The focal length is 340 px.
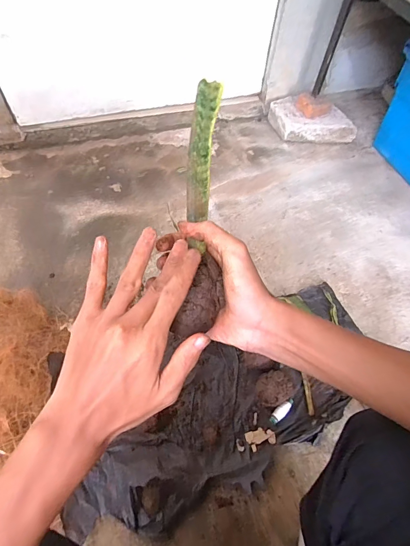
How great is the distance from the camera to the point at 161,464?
0.603 metres

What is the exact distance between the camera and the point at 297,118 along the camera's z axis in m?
1.104

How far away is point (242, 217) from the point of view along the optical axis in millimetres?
959

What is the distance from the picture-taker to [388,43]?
42.50 inches

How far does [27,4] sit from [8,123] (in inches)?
12.40

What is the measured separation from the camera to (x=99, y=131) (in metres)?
1.127

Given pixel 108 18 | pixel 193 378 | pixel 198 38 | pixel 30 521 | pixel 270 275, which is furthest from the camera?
pixel 198 38

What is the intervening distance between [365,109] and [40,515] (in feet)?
4.535

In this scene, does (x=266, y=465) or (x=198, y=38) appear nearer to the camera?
(x=266, y=465)

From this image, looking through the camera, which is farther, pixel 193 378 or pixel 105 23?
pixel 105 23

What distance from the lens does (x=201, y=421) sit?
65.3 centimetres

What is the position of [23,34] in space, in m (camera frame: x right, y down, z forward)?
(-0.471, -0.618, 0.888)

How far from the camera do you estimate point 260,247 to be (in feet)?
2.920

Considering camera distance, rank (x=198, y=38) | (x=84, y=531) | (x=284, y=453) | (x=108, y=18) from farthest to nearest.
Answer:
(x=198, y=38) → (x=108, y=18) → (x=284, y=453) → (x=84, y=531)

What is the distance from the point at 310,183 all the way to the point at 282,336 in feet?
2.849

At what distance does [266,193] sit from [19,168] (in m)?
0.747

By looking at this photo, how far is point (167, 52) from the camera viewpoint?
1.092 metres

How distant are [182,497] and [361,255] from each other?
683mm

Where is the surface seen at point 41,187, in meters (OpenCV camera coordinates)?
(-0.466, -0.244, 0.980)

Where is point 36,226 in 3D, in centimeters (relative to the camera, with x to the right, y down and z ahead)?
(-45.0, -12.3, 91.4)

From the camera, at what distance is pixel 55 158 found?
105.6 centimetres

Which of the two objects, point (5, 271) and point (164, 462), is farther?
point (5, 271)

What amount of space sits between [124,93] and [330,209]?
0.722m
